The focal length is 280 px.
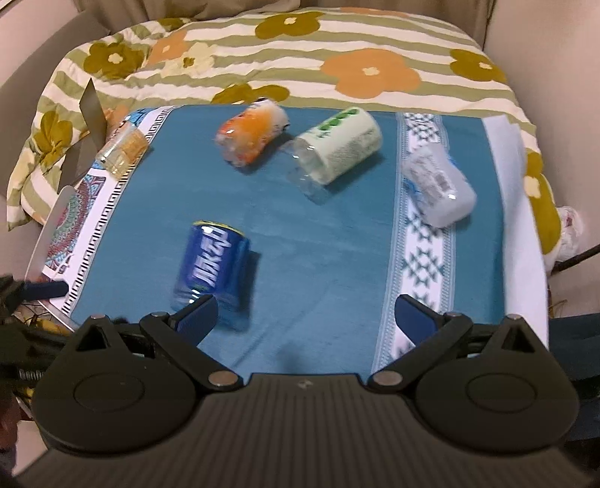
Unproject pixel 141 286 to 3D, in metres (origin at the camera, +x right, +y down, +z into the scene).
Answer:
(-0.197, 0.064, 0.296)

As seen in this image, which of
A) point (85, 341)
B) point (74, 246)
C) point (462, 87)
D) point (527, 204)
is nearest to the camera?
point (85, 341)

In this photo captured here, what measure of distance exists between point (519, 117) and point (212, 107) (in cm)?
73.6

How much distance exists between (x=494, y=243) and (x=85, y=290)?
0.53m

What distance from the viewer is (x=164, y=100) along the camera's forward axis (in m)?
0.77

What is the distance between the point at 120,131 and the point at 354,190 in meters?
0.36

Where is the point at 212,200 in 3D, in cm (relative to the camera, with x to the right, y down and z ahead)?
(-11.4, -4.2, 33.6)

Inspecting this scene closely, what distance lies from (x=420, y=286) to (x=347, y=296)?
76 mm

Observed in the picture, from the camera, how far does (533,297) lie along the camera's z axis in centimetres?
18.8

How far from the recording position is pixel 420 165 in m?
0.26

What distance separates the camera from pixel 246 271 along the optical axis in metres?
0.29

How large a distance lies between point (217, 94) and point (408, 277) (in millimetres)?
762

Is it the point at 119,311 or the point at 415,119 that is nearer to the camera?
the point at 119,311

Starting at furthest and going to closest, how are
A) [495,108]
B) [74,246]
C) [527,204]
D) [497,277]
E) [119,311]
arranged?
[495,108], [74,246], [119,311], [497,277], [527,204]

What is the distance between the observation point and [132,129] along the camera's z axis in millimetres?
351

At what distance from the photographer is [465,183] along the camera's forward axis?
0.24m

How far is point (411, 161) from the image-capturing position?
0.27 metres

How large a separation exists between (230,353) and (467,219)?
29.7 centimetres

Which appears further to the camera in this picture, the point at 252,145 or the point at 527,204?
the point at 252,145

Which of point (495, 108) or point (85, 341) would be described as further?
point (495, 108)

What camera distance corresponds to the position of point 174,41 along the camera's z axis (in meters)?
0.96

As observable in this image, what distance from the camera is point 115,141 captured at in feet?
1.11

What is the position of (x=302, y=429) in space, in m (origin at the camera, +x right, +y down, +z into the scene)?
(0.000, 0.036, 0.043)
